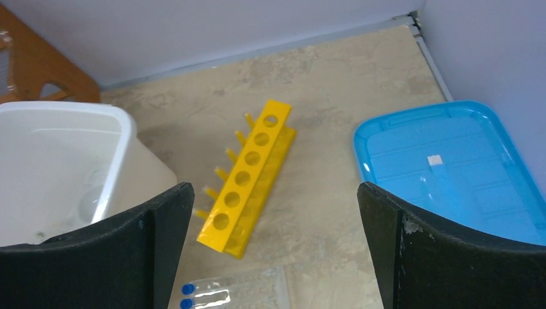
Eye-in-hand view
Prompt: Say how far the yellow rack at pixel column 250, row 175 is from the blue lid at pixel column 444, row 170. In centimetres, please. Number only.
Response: 30.3

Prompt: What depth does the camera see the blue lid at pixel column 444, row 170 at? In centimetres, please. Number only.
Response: 43.2

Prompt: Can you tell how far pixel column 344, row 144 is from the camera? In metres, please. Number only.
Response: 0.479

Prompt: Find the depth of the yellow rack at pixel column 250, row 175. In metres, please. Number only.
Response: 0.382

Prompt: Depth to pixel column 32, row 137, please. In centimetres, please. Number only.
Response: 40.9

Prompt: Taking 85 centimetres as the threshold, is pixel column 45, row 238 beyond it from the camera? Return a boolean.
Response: false

